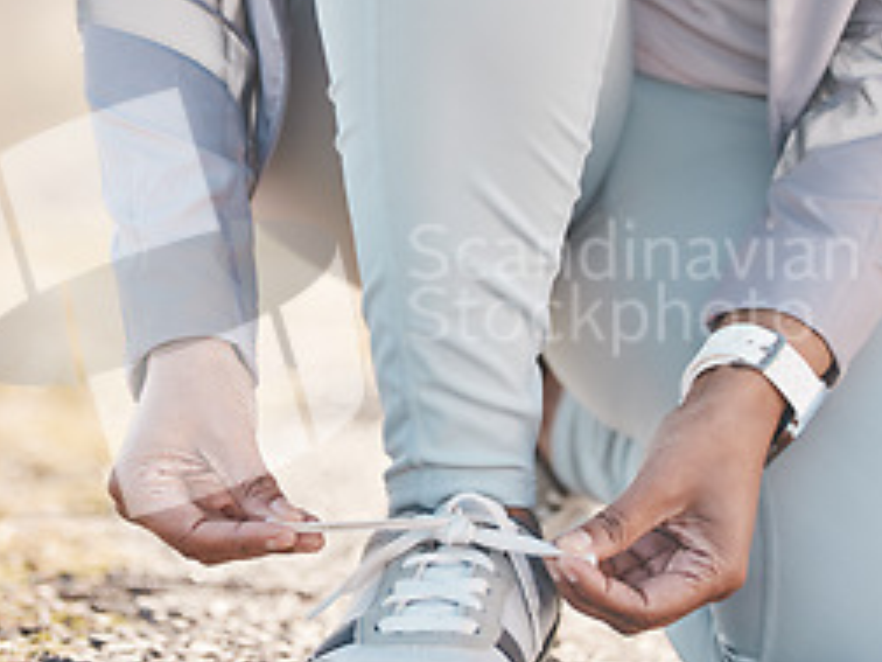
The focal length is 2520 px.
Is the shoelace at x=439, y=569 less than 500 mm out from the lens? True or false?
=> false
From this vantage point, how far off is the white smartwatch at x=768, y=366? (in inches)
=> Estimated at 43.9 in.
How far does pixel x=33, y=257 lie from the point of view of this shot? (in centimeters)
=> 131.1 cm, roughly.
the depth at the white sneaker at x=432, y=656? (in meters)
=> 1.029 m from the camera.
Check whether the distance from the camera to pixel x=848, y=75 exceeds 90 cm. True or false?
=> true
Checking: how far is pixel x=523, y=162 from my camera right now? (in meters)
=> Around 1.102 m.
